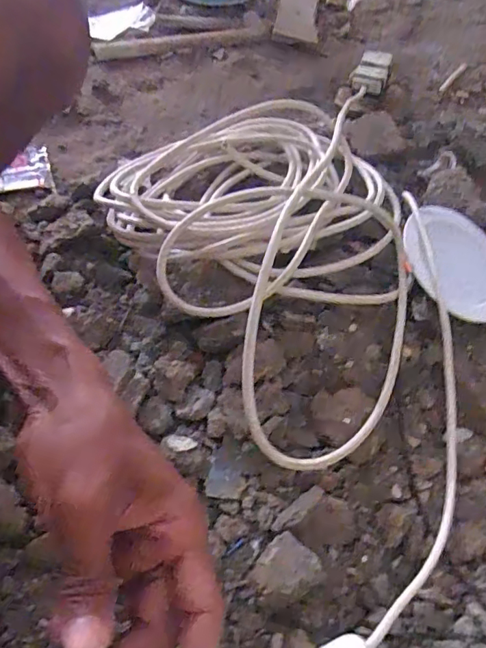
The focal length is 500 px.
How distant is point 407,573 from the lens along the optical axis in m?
0.51

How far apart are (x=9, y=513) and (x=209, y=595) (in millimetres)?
356

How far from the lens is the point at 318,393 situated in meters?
0.59

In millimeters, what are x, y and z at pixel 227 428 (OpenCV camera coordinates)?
(-15, 118, 566)

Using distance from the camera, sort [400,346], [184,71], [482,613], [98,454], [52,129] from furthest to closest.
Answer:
[184,71]
[52,129]
[400,346]
[482,613]
[98,454]

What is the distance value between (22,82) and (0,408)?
13.23 inches

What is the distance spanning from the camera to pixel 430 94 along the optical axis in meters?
0.96

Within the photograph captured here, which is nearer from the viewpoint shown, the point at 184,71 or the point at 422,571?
the point at 422,571

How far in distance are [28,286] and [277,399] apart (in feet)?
1.12

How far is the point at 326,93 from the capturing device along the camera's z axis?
892 millimetres

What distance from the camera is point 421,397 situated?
2.010 ft

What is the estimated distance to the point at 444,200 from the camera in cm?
71.3

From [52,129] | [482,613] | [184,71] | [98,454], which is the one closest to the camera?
[98,454]

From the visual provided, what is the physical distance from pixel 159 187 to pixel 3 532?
0.49 meters

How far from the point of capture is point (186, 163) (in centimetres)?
76.0

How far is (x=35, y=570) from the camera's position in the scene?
0.49 m

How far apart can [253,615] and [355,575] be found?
4.44 inches

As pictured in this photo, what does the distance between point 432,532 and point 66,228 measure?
1.967 ft

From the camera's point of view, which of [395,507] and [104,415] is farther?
[395,507]

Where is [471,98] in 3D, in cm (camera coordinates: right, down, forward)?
(46.0, -45.3, 95.2)

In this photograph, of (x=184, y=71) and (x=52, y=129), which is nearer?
(x=52, y=129)

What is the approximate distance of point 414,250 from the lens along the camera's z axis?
0.64 metres

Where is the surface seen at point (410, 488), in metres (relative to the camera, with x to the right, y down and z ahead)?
(0.192, 0.186, 0.554)
